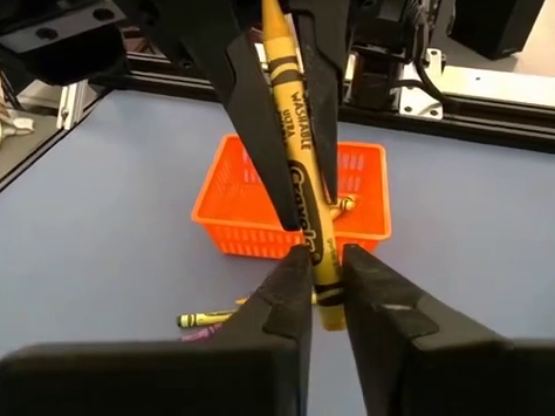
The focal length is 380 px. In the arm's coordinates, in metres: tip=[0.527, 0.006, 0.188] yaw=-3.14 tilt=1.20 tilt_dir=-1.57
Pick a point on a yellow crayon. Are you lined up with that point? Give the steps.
Yellow crayon: pixel (280, 45)
Spot straight below the gripper: (323, 268)
Offset right in the picture ≈ -0.013 m
Offset up in the picture ≈ 0.031 m
Picture right, in the arm's axes = (cos(yaw), sin(yaw)) = (cos(-3.14), sin(-3.14)) = (-1.000, -0.002)
Picture up, in the arm's axes = (-sin(yaw), cos(yaw)) = (0.002, -1.000)
Move = offset right × picture right + offset up × picture up = -0.013 × (-1.000, -0.002) + 0.031 × (0.002, -1.000) = (0.013, -0.031) m
Goal = tip + move = (0.527, 0.006) + (0.013, -0.031) = (0.540, -0.025) m
Length of the move = √(0.013² + (-0.031)²) = 0.034 m
Lined up (within 0.02 m)? 0.034 ≥ 0.02, so no
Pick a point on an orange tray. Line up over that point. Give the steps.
Orange tray: pixel (233, 210)
Spot straight below the gripper: (323, 268)
Offset right in the picture ≈ -0.063 m
Offset up in the picture ≈ 0.203 m
Picture right, in the arm's axes = (cos(yaw), sin(yaw)) = (cos(-3.14), sin(-3.14)) = (-1.000, -0.002)
Picture up, in the arm's axes = (-sin(yaw), cos(yaw)) = (0.002, -1.000)
Move = offset right × picture right + offset up × picture up = -0.063 × (-1.000, -0.002) + 0.203 × (0.002, -1.000) = (0.063, -0.203) m
Goal = tip + move = (0.527, 0.006) + (0.063, -0.203) = (0.590, -0.197) m
Length of the move = √(0.063² + (-0.203)²) = 0.213 m
Already lined up (within 0.02 m)? 0.213 ≥ 0.02, so no
